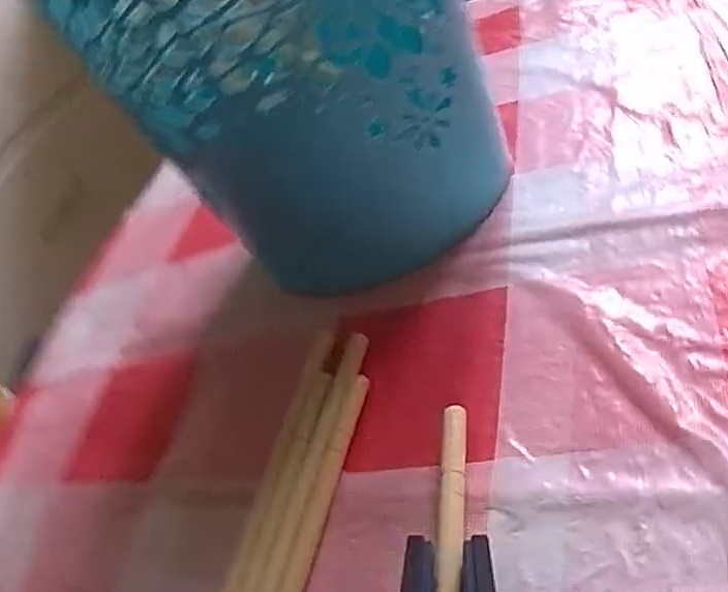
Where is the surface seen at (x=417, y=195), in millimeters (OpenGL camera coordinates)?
(15, 30, -188)

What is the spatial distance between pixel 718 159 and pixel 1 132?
1.331 meters

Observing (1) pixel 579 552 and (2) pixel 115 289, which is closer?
(1) pixel 579 552

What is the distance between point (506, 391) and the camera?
15.3 cm

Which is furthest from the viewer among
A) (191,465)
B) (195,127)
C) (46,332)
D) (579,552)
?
(46,332)

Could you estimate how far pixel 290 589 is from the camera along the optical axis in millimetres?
139

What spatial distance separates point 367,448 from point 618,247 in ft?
0.291

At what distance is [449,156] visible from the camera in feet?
0.614

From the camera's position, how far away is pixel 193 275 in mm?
271

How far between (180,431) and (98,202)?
1288mm

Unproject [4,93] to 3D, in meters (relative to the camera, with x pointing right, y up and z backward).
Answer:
(-0.757, 0.448, -1.136)

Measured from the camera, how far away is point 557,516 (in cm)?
12.2

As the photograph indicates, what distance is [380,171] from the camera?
0.179 metres

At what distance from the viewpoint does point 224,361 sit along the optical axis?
21.6 centimetres

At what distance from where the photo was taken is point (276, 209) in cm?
18.8

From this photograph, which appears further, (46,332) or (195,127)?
(46,332)

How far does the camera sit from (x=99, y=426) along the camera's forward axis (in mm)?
228

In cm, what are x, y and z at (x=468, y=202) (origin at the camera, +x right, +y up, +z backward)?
(3.2, 3.0, -19.8)

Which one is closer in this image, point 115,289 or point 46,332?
point 115,289

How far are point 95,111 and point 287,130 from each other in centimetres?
136.3

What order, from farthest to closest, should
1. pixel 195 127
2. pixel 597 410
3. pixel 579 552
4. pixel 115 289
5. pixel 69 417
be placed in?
pixel 115 289, pixel 69 417, pixel 195 127, pixel 597 410, pixel 579 552

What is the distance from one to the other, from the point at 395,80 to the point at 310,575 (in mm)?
128

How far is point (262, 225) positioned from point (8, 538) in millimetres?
157
